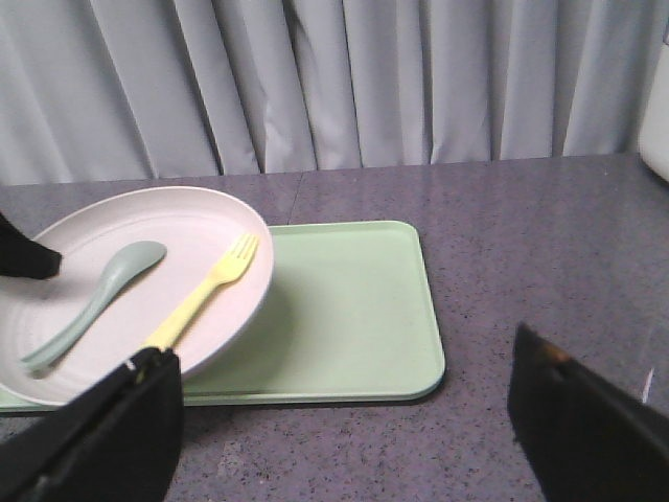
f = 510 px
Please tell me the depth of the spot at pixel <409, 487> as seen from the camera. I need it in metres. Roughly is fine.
0.32 m

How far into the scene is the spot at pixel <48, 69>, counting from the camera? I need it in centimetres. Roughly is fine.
74 cm

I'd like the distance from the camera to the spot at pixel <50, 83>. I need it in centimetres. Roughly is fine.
75 cm

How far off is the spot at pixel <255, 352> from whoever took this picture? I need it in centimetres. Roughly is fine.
43 cm

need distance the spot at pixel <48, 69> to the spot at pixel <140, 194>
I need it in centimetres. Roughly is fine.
39 cm

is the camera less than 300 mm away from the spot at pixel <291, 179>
no

